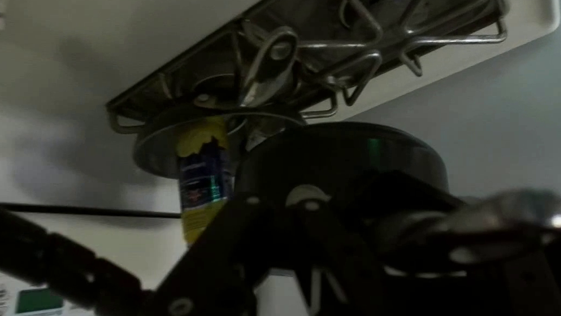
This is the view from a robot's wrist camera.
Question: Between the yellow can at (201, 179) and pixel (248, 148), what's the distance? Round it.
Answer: about 10 cm

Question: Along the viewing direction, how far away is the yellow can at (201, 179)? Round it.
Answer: about 41 cm

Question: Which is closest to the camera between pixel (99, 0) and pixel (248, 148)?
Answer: pixel (99, 0)

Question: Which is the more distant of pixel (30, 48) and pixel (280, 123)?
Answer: pixel (280, 123)

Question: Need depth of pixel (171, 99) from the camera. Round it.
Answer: about 42 cm

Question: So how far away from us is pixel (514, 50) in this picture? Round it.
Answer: about 50 cm

